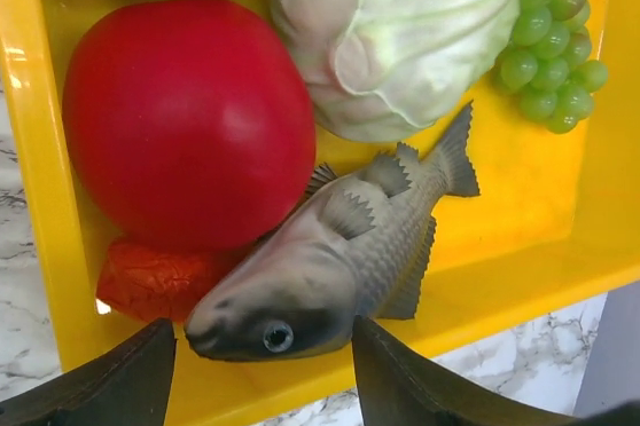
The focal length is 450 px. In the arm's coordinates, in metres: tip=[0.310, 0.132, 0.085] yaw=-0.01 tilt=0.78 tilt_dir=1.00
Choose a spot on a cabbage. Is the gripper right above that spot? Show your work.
Cabbage: at (388, 61)
Spot straight below the gripper: (262, 328)
Gap right in the picture ≈ 0.039 m
Gap up in the picture ≈ 0.083 m
Picture right, in the arm's axes = (cos(yaw), sin(yaw)) = (cos(-0.01), sin(-0.01)) = (1.000, -0.010)
Picture up, in the arm's axes = (-sin(yaw), cos(yaw)) = (0.010, 1.000)
Move = gap right * picture right + gap up * picture up = 0.039 * (1.000, -0.010) + 0.083 * (0.010, 1.000) = (0.040, 0.083) m
New position = tip + move = (0.310, 0.132) + (0.040, 0.083) = (0.350, 0.215) m
Distance to move = sqrt(0.040^2 + 0.083^2) = 0.092 m
Lined up (within 0.02 m)? 0.092 >= 0.02, so no
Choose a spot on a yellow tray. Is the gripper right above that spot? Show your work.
Yellow tray: at (551, 237)
Spot straight below the gripper: (262, 328)
Gap right in the picture ≈ 0.273 m
Gap up in the picture ≈ -0.004 m
Picture right, in the arm's axes = (cos(yaw), sin(yaw)) = (cos(-0.01), sin(-0.01)) = (1.000, -0.010)
Picture up, in the arm's axes = (-sin(yaw), cos(yaw)) = (0.010, 1.000)
Move = gap right * picture right + gap up * picture up = 0.273 * (1.000, -0.010) + (-0.004) * (0.010, 1.000) = (0.273, -0.007) m
New position = tip + move = (0.310, 0.132) + (0.273, -0.007) = (0.583, 0.125) m
Distance to move = sqrt(0.273^2 + (-0.007)^2) = 0.273 m
Lined up (within 0.02 m)? 0.273 >= 0.02, so no
